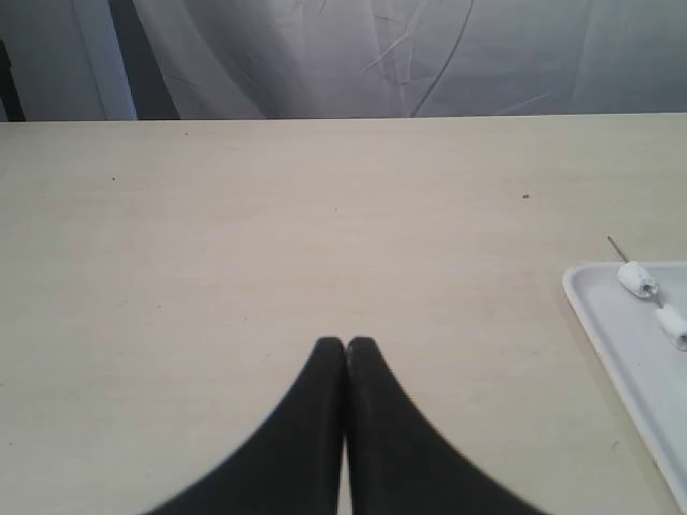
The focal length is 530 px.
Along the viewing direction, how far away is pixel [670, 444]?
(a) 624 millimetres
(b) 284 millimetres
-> b
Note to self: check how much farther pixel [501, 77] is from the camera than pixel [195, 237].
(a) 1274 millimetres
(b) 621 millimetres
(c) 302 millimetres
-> c
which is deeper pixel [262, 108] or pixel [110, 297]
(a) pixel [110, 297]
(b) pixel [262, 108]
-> b
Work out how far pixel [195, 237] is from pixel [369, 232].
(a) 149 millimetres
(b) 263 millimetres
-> a
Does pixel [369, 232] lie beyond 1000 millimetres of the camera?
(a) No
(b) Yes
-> a
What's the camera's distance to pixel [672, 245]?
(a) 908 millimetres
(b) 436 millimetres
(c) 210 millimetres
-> b
